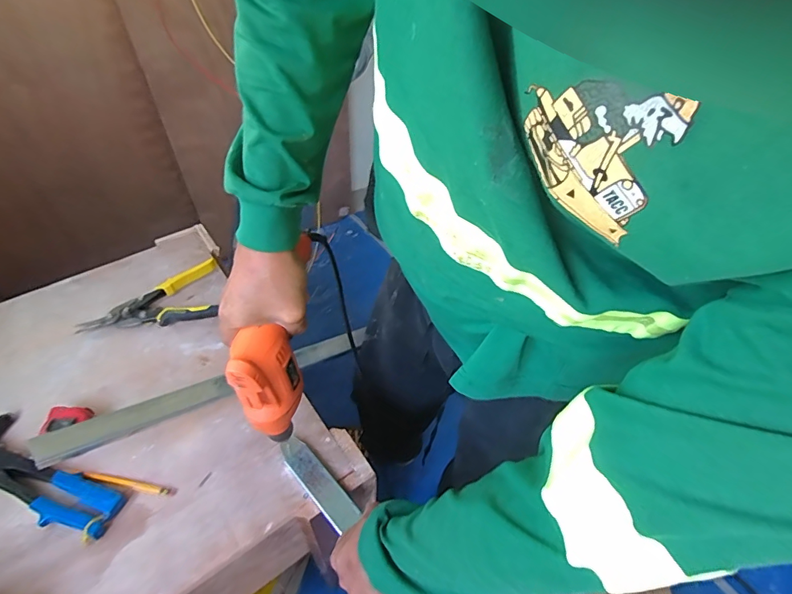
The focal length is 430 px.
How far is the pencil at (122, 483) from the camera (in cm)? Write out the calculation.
Edge pixels: (71, 471), (174, 494)
True size across the view: about 14.2 cm
Size in the image = sqrt((174 - 71)^2 + (494 - 471)^2) = 106 px
Distance from the camera = focal length * true size / size in the image = 430 * 14.2 / 106 = 57.6 cm
